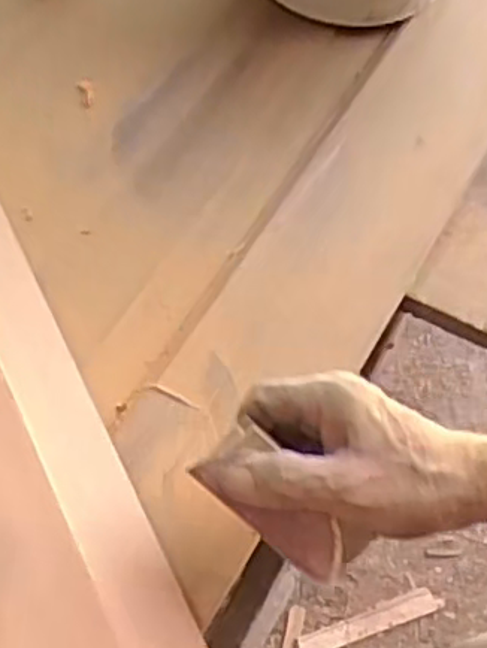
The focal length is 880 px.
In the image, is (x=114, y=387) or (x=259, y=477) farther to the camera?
(x=114, y=387)

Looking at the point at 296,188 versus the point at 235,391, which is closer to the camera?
the point at 235,391

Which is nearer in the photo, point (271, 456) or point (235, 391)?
point (271, 456)

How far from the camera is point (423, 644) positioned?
4.055 ft

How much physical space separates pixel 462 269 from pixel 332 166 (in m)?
0.119

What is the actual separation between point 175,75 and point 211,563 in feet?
1.259

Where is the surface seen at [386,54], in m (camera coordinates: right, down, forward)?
(0.108, -0.201, 0.699)

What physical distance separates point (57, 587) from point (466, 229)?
1.297ft

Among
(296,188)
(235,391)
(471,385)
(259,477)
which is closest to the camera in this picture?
(259,477)

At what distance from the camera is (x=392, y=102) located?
68.3cm

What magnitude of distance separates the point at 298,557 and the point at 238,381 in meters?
0.158

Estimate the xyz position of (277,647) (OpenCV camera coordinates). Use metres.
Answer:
(0.048, 0.462, 1.210)

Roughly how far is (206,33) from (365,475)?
444 millimetres

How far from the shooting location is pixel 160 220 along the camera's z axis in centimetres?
64.3

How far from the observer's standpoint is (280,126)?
2.266 feet

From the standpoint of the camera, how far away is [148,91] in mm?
693

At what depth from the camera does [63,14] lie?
726 millimetres

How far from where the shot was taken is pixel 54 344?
55.5 cm

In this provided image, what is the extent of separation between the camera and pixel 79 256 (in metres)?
0.603

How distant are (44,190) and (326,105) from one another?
0.746ft

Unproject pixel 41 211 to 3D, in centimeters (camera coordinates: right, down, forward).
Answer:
(-14.2, -7.7, 62.6)

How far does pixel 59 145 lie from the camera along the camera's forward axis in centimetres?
65.7

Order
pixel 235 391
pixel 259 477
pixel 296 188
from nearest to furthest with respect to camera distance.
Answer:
pixel 259 477 → pixel 235 391 → pixel 296 188
